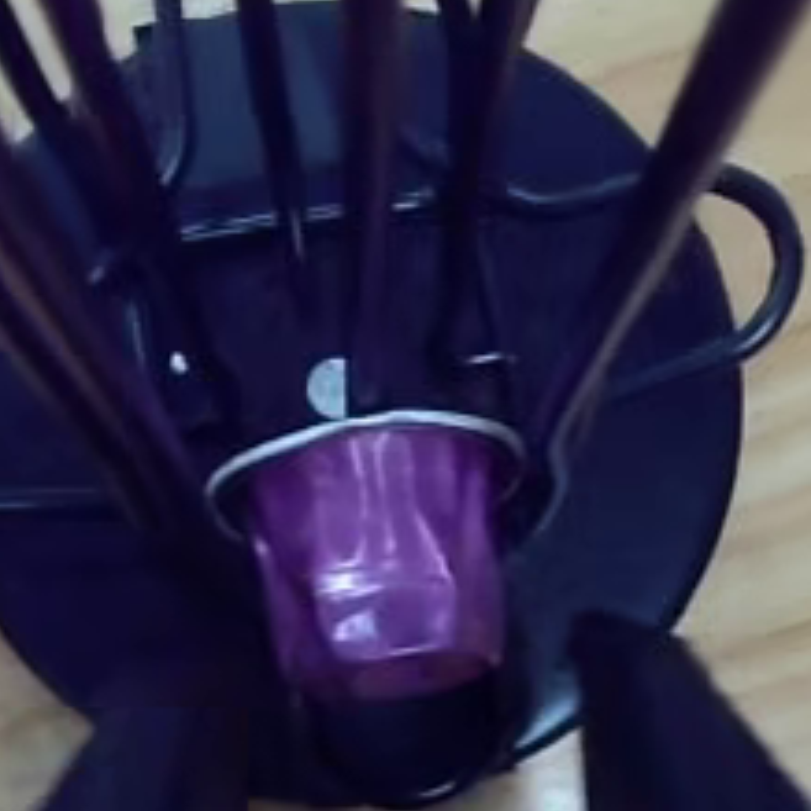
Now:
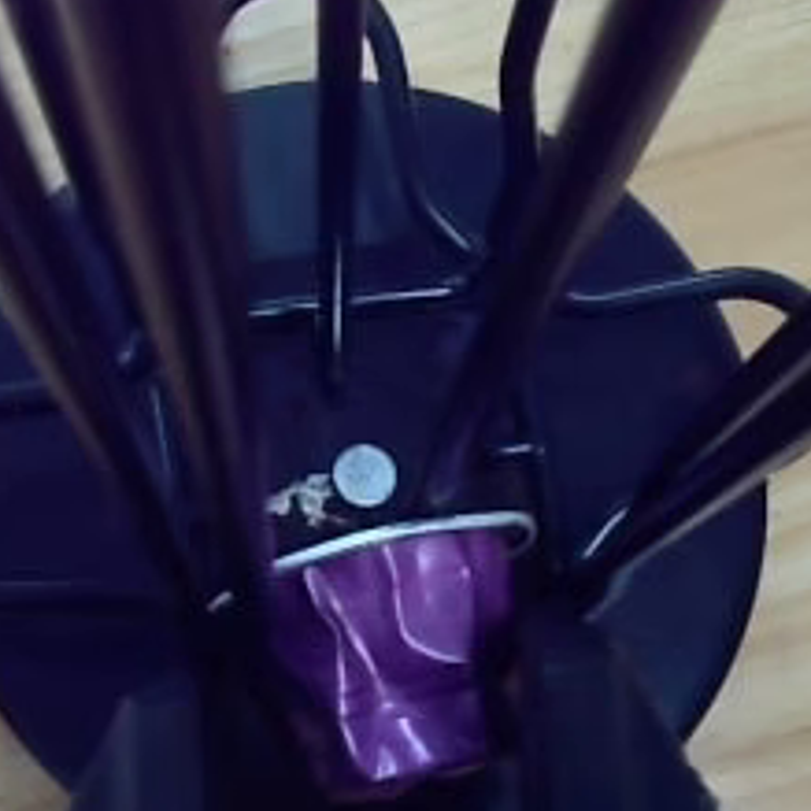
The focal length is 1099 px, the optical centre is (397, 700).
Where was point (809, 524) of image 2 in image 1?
[788, 423]
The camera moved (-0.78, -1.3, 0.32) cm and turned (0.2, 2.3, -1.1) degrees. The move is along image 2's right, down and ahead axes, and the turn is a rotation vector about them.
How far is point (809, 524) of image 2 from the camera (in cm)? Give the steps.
In image 1: (788, 423)
Lens distortion: small
Without the rotation = (788, 423) rotated by (-0.2, -2.3, 1.1) degrees = (744, 438)
Disparity in y = 438 - 524 = -86 px
Pixels from centre = 438 - 700 = -262 px
Depth = (focal length * move down - pixels from centre * move ahead) / disparity = (1099 * (-1.3) - (-262) * 0.32) / (-86) = (-1428.7 - (-83.84)) / (-86) = -1344.86 / (-86) = 15.6 cm
